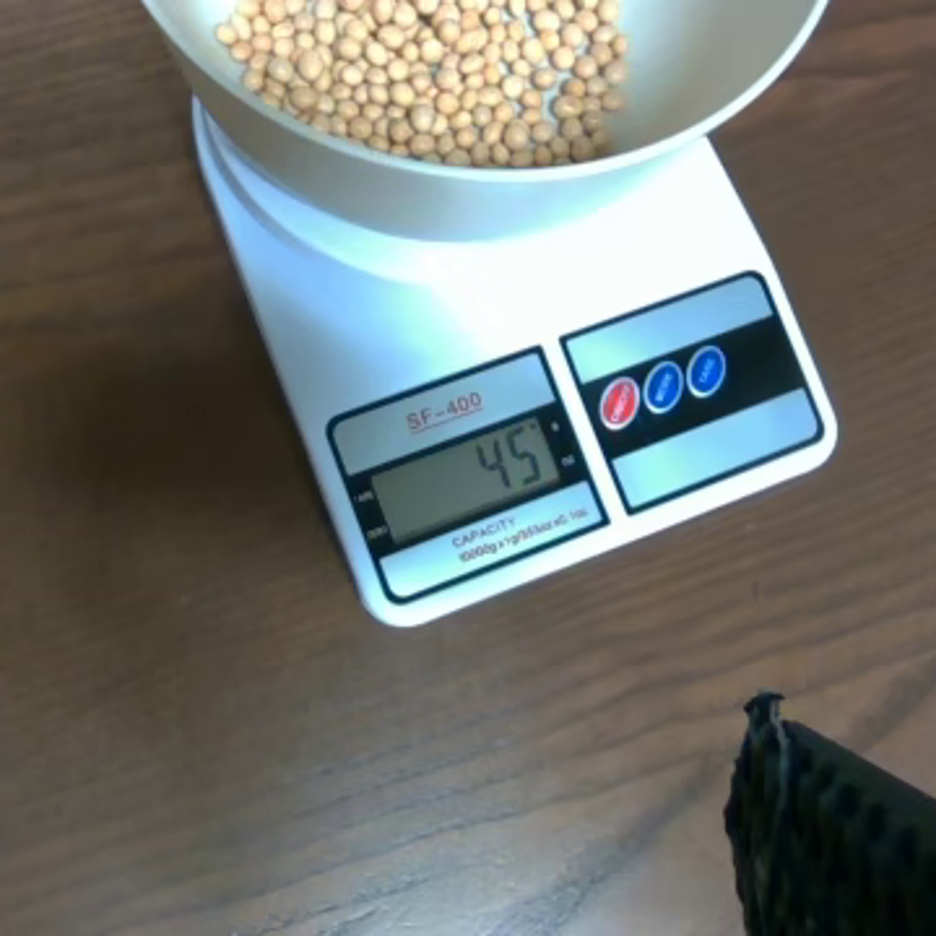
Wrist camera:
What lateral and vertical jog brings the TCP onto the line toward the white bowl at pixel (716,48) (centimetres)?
Right: 9.3 cm / up: 7.5 cm
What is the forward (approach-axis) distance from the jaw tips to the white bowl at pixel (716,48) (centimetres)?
Approx. 16.9 cm
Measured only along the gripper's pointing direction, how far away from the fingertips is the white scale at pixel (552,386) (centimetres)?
Approx. 15.9 cm
